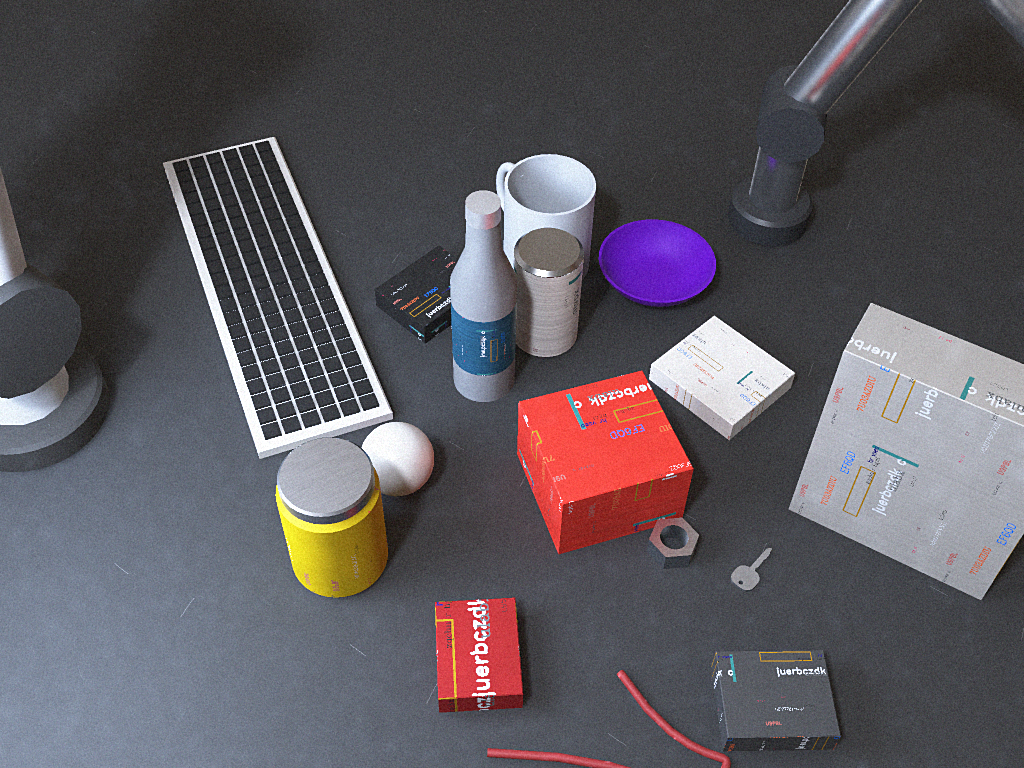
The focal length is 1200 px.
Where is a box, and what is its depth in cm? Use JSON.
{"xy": [721, 377], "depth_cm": 115.7}
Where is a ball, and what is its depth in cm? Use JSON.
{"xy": [400, 457], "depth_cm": 104.7}
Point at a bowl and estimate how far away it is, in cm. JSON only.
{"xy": [657, 262], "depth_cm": 128.3}
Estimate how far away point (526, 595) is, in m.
1.03
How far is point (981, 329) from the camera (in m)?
1.24
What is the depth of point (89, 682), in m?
0.97
